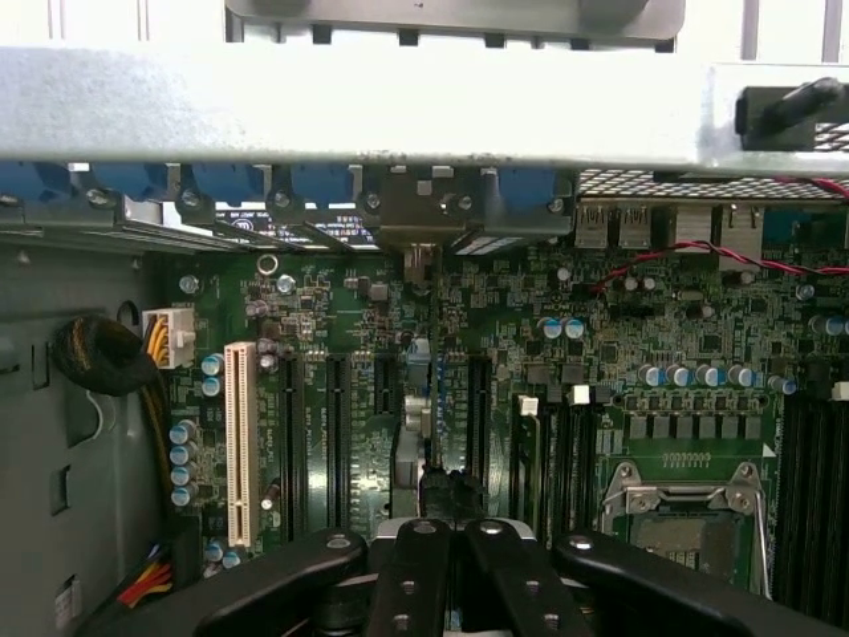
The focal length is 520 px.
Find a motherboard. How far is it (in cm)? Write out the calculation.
Pixel: (608, 404)
Endpoints: (172, 388), (784, 407)
Size in pixels = √((784 − 172)² + (407 − 388)²) = 612 px
Actual size ≈ 27.3 cm
Distance = focal length × actual size / size in pixels = 520 × 27.3 / 612 = 23.2 cm
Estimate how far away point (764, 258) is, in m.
0.228
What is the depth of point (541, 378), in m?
0.227
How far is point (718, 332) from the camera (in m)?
0.231
